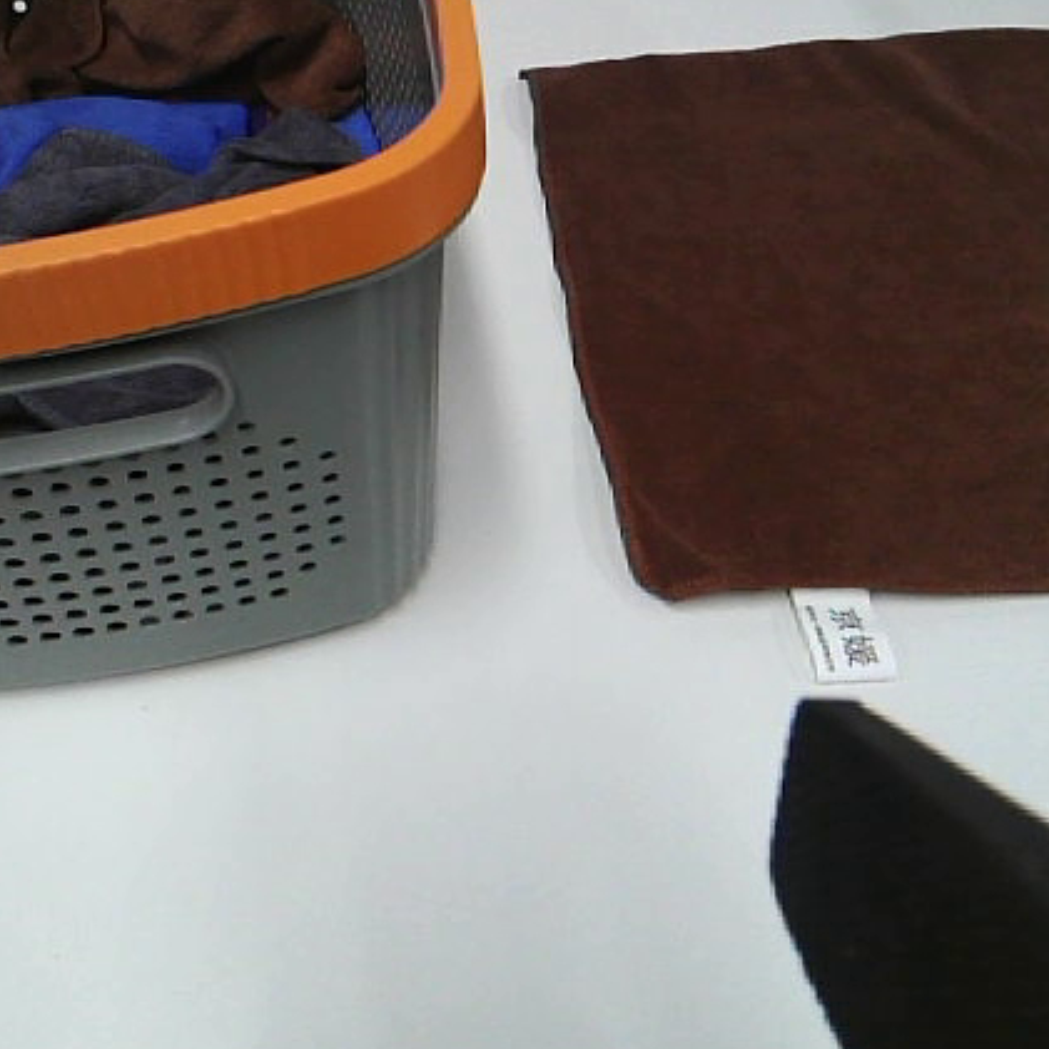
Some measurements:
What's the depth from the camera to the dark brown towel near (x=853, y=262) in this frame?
52.4 centimeters or so.

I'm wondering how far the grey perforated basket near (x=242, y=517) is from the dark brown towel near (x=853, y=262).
approx 31.4 centimeters

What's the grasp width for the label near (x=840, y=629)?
Approximately 2.6 centimeters.

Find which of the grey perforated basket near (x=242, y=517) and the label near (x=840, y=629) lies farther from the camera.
The label is further away.

